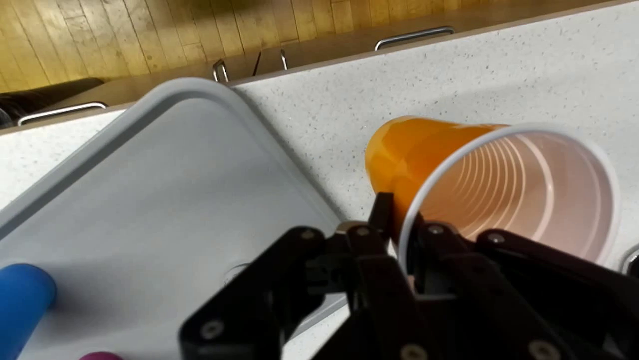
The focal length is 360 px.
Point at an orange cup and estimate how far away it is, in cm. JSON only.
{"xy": [520, 179], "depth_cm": 20.0}
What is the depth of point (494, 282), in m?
0.092
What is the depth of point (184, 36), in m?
1.102
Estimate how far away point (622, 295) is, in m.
0.095
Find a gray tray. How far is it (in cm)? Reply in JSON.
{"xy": [171, 199], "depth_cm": 36.2}
